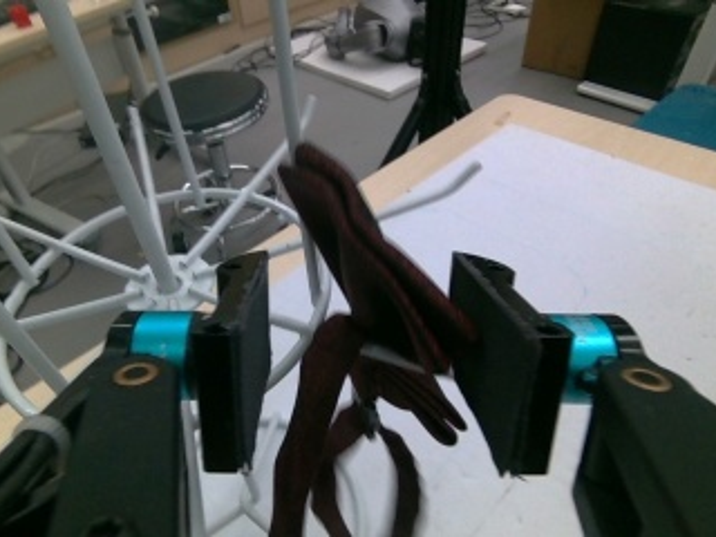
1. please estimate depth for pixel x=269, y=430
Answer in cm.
About 32.7 cm.
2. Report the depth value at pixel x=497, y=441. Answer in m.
Roughly 0.087 m from the viewpoint.
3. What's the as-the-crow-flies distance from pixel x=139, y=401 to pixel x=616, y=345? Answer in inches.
About 2.9 in apart.
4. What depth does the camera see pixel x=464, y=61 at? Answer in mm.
It's roughly 2354 mm from the lens.
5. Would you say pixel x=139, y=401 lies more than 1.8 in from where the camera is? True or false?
true
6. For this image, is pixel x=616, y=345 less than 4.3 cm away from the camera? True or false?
false
